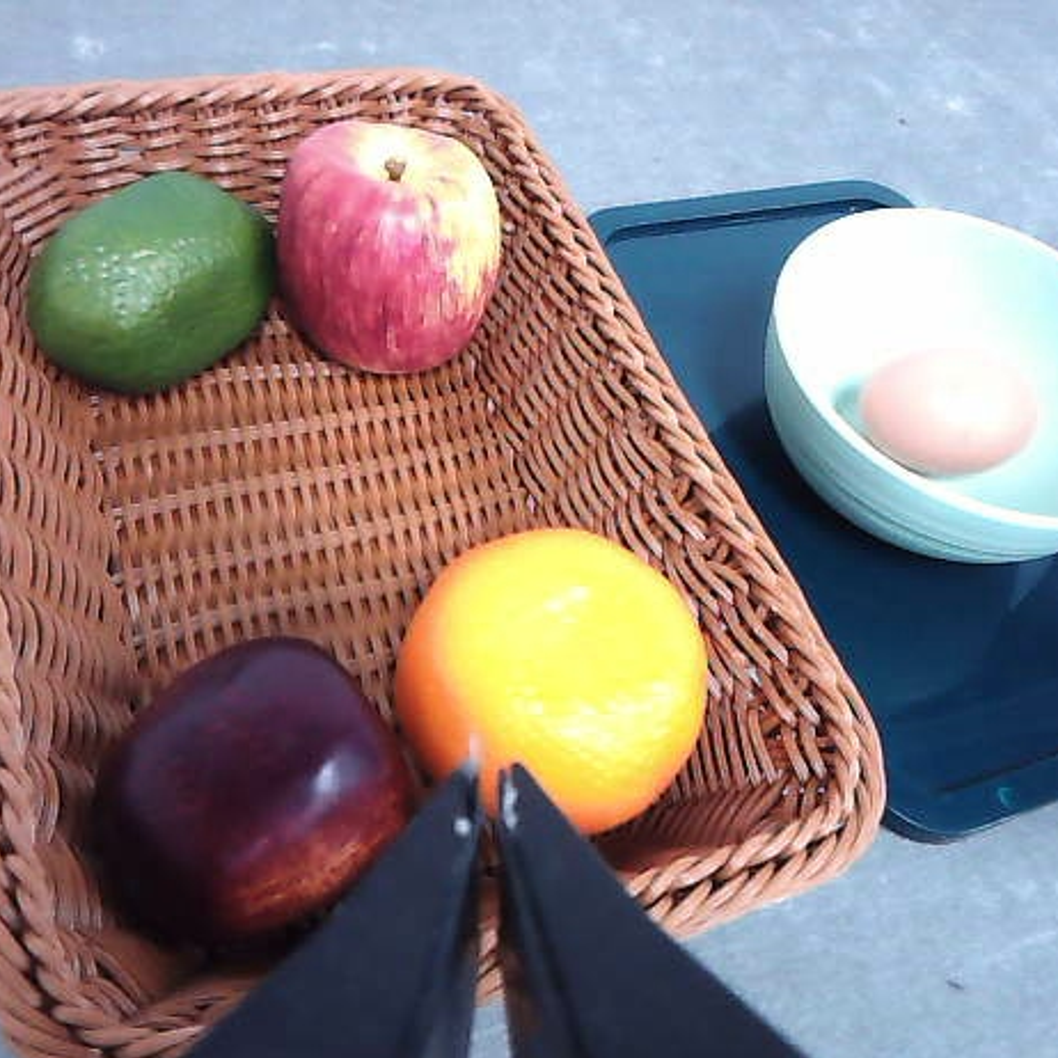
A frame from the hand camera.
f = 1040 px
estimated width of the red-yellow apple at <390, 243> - 7 cm
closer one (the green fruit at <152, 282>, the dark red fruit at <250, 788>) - the dark red fruit
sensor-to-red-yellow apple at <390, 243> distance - 30 cm
